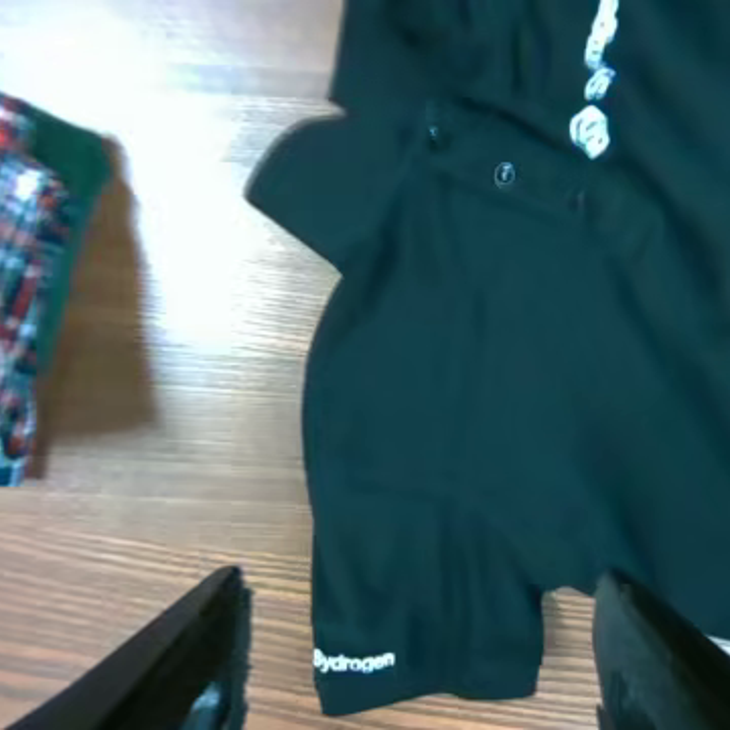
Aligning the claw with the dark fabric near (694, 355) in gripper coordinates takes 154 mm to the right and 90 mm down.
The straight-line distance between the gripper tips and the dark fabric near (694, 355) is 326 mm.
